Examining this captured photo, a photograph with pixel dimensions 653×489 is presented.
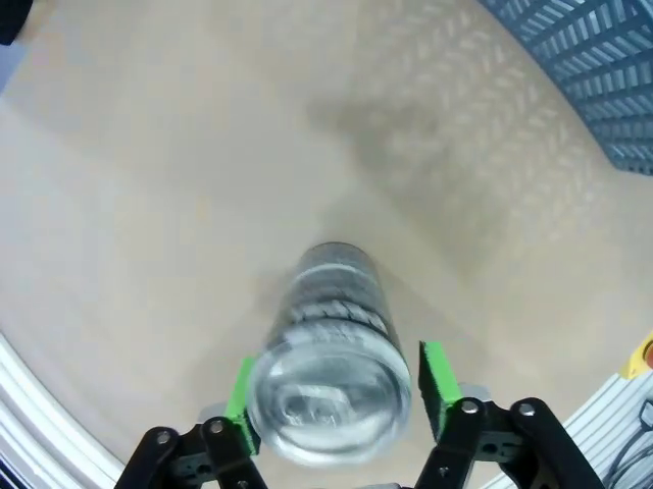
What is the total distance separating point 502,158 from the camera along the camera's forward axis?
222 mm

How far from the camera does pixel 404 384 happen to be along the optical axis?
109 mm

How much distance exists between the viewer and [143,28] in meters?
0.21

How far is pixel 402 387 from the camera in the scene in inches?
4.30

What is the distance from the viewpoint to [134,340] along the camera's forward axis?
26.6 cm

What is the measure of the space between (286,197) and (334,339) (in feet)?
0.48

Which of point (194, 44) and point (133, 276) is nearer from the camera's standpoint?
point (194, 44)

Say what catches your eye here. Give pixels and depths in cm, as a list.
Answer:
- can (329, 382): 10.7 cm

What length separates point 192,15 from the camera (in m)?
0.21

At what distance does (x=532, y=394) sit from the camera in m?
0.26

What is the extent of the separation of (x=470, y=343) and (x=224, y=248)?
188 mm

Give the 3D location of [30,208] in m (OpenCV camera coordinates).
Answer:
(-0.269, -0.049, 0.245)

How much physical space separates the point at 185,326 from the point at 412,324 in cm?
16.7

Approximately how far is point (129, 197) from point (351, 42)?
0.623 ft

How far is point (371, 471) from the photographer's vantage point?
11.13 inches

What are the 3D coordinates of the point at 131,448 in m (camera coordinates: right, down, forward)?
(-0.201, 0.184, 0.295)

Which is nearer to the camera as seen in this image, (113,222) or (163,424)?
(113,222)

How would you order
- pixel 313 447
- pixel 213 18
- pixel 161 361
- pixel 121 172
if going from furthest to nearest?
pixel 161 361
pixel 121 172
pixel 213 18
pixel 313 447
